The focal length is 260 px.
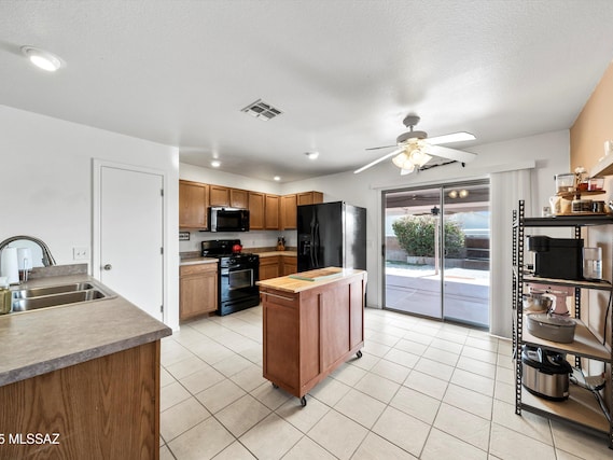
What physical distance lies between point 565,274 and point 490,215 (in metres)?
1.59

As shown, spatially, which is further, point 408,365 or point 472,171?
point 472,171

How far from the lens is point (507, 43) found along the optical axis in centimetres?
150

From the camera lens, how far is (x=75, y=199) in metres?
2.67

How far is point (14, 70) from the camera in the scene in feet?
5.97

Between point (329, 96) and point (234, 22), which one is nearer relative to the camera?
point (234, 22)

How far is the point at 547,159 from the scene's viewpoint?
287cm

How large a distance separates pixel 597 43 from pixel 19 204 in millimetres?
4514

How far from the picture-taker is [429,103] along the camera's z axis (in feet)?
7.28

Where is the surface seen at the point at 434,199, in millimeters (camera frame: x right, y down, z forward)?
(1949, -457, 3859)

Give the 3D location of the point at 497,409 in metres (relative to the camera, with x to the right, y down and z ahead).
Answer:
(1.43, 1.35, 1.90)

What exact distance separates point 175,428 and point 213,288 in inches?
90.5

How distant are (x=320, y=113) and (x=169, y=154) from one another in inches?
83.8

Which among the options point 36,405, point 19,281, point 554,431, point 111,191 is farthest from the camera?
point 111,191

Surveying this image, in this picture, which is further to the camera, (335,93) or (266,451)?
(335,93)

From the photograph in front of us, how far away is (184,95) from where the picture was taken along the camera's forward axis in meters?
2.13

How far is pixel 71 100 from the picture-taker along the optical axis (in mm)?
2221

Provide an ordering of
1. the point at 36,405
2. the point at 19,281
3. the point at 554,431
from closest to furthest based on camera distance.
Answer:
the point at 36,405 < the point at 554,431 < the point at 19,281

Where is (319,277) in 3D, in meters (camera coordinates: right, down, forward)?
(0.12, 0.43, 2.34)

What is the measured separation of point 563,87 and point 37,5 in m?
3.42

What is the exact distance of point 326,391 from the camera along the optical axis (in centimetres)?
216

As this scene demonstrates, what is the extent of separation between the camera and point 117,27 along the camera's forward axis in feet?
4.70

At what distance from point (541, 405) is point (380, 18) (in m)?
2.73
